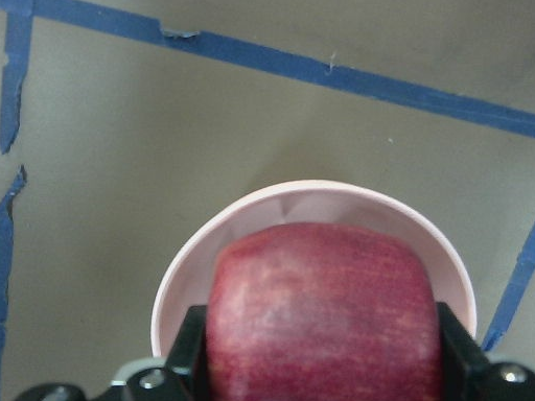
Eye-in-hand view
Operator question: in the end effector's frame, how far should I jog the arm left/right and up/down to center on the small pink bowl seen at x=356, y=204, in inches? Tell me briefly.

Move the gripper 0.8 in right and 1.2 in up.

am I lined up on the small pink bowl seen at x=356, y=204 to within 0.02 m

nope

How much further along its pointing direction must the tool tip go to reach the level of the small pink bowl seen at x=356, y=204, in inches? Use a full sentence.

The fingertips would draw even with the small pink bowl seen at x=356, y=204 after a forward move of 2.3 in.

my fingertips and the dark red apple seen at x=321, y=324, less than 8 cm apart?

yep

